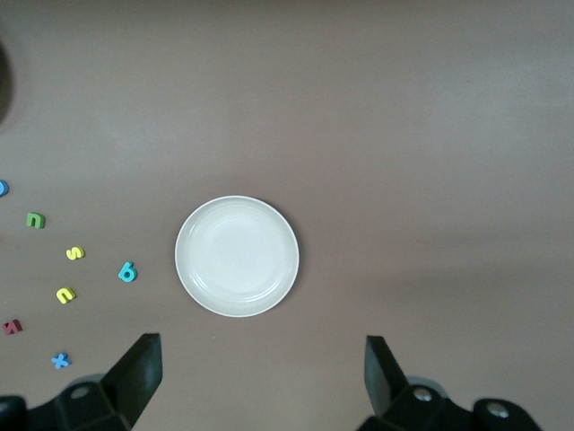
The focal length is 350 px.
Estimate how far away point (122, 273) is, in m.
0.58
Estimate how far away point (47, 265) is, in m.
0.59
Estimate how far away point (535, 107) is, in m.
0.53
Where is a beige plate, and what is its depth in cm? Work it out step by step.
Pixel: (237, 256)
Edges: (175, 256), (300, 256)
Size in the image = 300 - 175 = 125 px
Real size ≈ 20.0 cm
Depth = focal length * real size / size in the image = 350 * 20.0 / 125 = 56.0 cm
